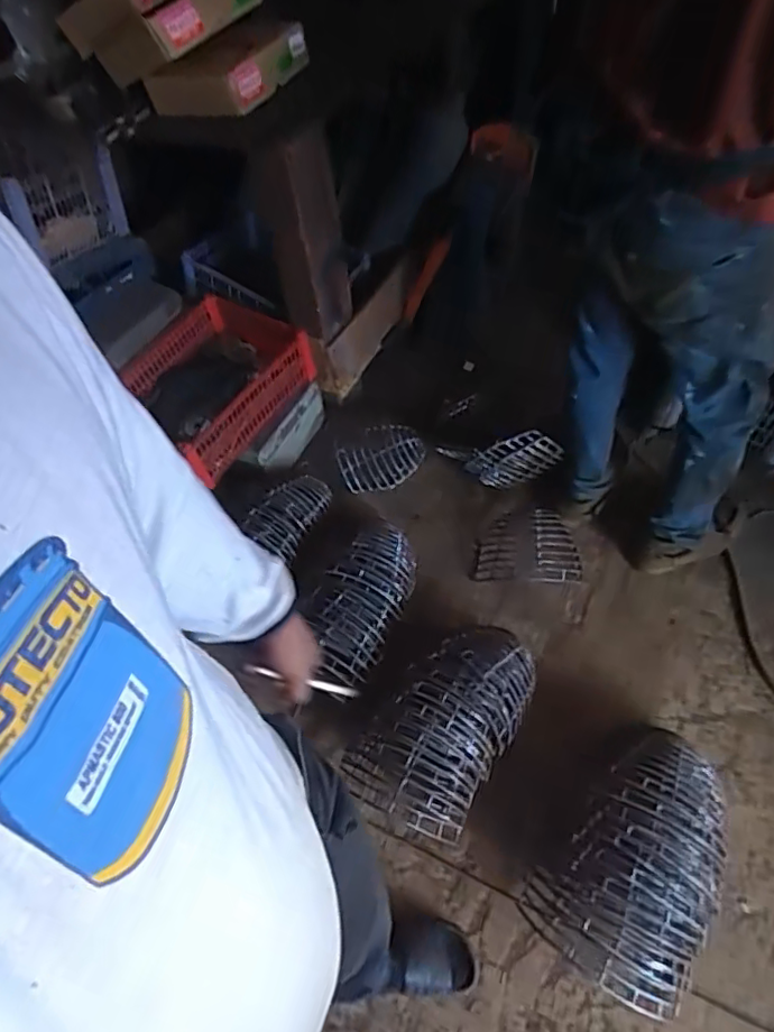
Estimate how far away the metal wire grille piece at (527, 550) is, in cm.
151.0
